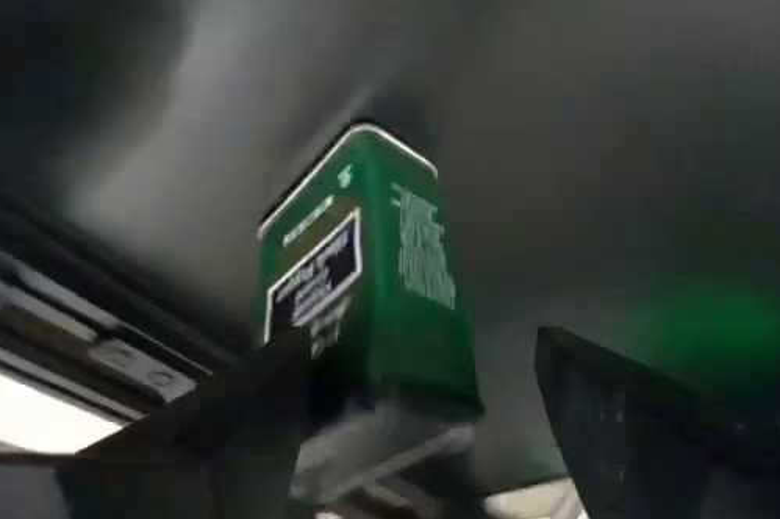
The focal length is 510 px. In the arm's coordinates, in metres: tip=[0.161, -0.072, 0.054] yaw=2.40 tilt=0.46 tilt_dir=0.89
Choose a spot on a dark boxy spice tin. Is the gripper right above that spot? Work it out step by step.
Dark boxy spice tin: at (375, 285)
Spot straight below the gripper: (426, 346)
Gap right in the image ≈ -0.011 m
Gap up in the image ≈ 0.015 m
Image right, in the arm's axes = (cos(yaw), sin(yaw)) = (cos(2.40), sin(2.40)) = (-0.737, 0.675)
Image up, in the arm's axes = (-sin(yaw), cos(yaw)) = (-0.675, -0.737)
Move = gap right · image right + gap up · image up = -0.011 · (-0.737, 0.675) + 0.015 · (-0.675, -0.737) = (-0.002, -0.018) m
Goal = tip + move = (0.161, -0.072) + (-0.002, -0.018) = (0.159, -0.090) m
Length of the move = √((-0.002)² + (-0.018)²) = 0.018 m
Lined up (within 0.02 m)? 0.018 < 0.02, so yes
